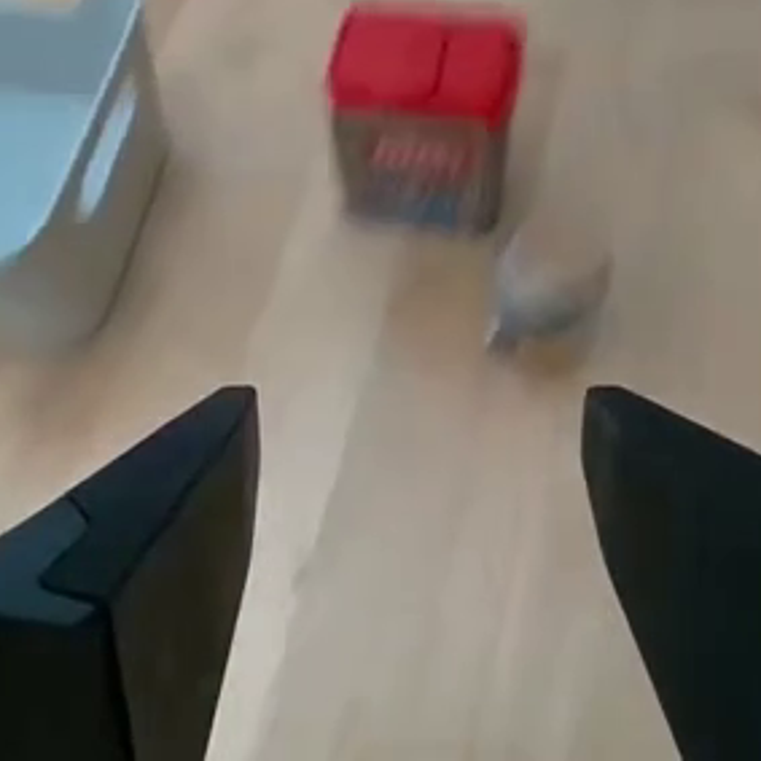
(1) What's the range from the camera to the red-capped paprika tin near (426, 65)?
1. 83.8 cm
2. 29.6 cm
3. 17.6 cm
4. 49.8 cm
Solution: 2.
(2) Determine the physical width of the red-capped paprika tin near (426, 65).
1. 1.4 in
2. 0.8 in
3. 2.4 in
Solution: 3.
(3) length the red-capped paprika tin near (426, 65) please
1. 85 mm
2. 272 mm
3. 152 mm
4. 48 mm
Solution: 1.
